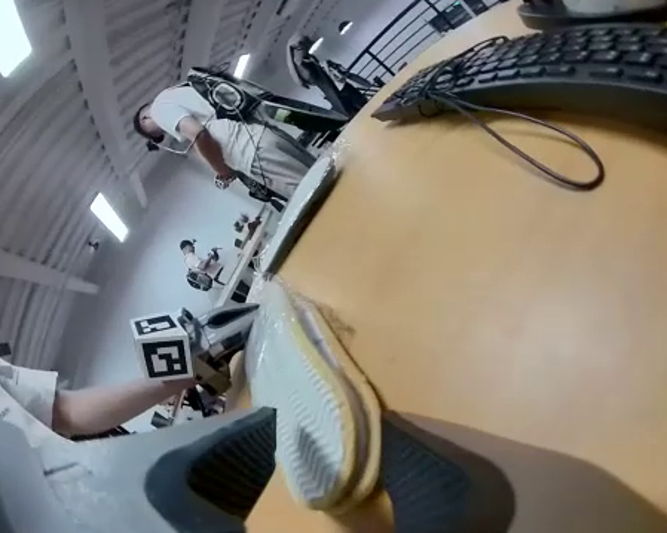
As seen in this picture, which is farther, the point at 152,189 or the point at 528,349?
the point at 152,189

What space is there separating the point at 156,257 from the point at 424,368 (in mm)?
4404

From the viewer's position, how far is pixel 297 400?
11.3 cm

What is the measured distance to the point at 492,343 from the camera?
0.079 metres

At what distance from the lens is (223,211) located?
13.044 ft

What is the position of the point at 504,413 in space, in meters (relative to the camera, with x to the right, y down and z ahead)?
(0.064, 0.051, 0.060)

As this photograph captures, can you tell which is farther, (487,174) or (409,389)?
(487,174)

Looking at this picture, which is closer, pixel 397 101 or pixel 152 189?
pixel 397 101

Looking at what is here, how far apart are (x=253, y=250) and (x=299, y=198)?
0.989 metres

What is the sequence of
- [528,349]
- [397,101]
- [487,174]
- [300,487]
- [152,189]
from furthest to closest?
[152,189] → [397,101] → [487,174] → [300,487] → [528,349]

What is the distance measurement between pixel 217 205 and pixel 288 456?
15.078 feet

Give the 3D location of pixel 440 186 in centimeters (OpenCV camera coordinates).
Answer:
(8.0, -6.2, 16.1)

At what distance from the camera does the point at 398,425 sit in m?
0.072

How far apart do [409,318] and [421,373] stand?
0.034 m

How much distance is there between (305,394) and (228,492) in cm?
6.4

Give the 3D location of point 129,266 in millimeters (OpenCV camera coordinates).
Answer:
(-3412, -121, 3015)

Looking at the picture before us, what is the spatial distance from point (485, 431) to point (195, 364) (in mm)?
308

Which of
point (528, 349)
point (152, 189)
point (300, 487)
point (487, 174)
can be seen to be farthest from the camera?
point (152, 189)

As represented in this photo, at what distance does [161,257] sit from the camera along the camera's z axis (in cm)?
330.1

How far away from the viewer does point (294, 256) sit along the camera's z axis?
0.387m

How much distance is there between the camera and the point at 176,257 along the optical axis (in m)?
3.406

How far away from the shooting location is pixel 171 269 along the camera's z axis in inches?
130.95

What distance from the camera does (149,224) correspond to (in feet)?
10.913
